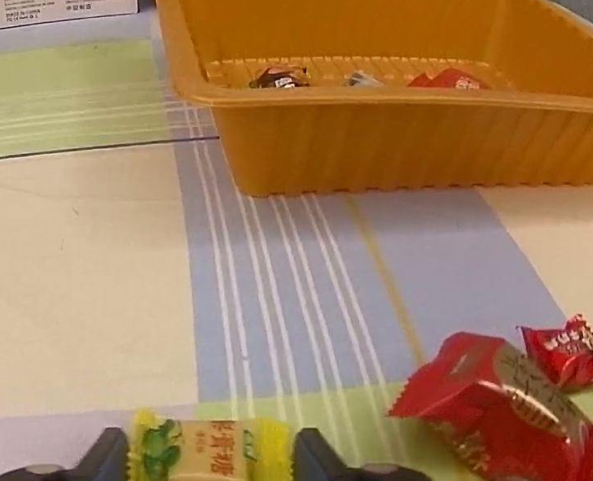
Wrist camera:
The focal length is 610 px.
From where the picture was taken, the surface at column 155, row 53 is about 42 centimeters away.
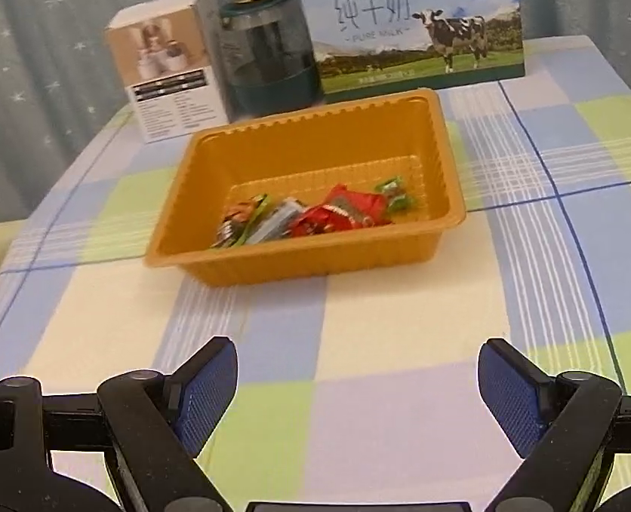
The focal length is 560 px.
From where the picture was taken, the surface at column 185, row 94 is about 74 centimeters away.
